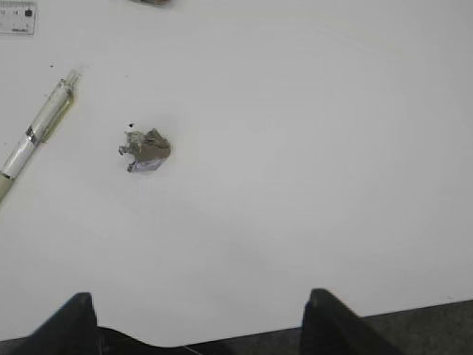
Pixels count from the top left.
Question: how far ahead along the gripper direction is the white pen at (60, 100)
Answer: ~263 mm

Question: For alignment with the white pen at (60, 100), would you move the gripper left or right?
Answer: left

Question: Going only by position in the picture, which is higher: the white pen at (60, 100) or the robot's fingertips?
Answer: the white pen at (60, 100)

